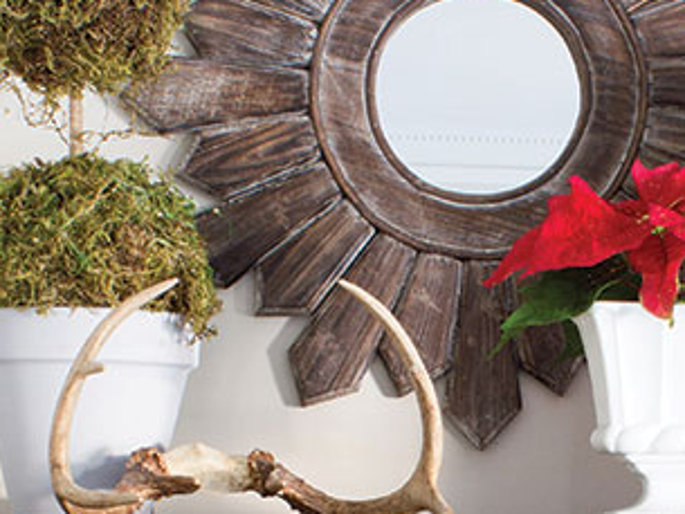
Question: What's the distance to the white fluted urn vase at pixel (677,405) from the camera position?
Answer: The camera is 140.3cm from the white fluted urn vase at pixel (677,405).

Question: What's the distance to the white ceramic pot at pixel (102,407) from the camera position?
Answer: The camera is 141.2cm from the white ceramic pot at pixel (102,407).

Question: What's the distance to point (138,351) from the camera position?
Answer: The camera is 141.7cm from point (138,351).

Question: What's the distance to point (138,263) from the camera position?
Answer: The camera is 143.1cm from point (138,263).

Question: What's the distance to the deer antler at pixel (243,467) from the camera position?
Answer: The camera is 138.9cm from the deer antler at pixel (243,467).

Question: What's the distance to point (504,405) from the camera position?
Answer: The camera is 162.7cm from point (504,405).

